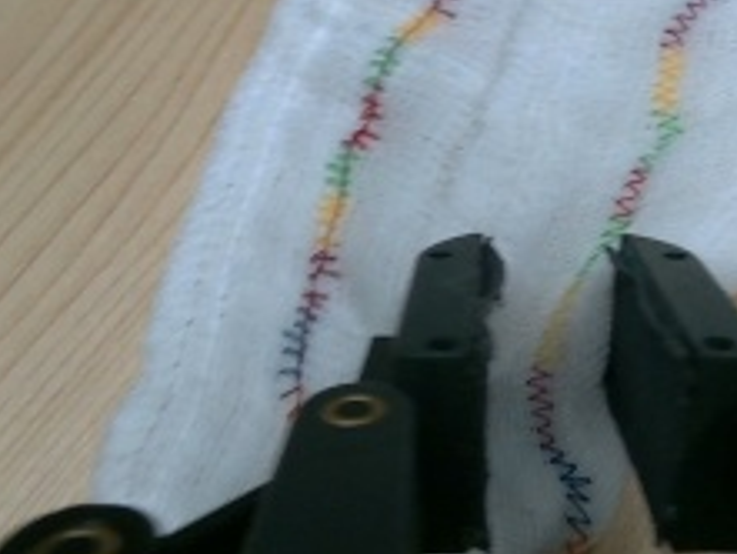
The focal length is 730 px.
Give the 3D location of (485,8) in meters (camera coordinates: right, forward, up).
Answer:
(0.021, 0.128, 0.047)

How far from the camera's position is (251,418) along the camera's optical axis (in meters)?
0.108

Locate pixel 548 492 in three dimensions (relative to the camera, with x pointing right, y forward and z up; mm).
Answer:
(23, 91, -28)

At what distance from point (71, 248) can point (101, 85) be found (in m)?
0.035

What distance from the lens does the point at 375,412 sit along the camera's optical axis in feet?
0.239

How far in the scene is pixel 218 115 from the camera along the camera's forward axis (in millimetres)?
144

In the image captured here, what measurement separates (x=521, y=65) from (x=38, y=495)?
0.339ft

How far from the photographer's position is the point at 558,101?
0.376 ft

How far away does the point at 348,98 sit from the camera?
0.125 meters

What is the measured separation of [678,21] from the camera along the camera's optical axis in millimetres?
119

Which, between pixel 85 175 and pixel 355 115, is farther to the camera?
pixel 85 175

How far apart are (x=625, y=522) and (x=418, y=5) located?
93 millimetres

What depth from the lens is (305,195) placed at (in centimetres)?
11.7

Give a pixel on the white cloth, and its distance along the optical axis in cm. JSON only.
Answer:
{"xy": [631, 68], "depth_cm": 11.6}

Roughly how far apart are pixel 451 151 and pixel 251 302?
0.125 feet

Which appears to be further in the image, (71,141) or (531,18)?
(71,141)

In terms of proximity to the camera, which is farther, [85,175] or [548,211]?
[85,175]

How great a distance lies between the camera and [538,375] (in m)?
0.096
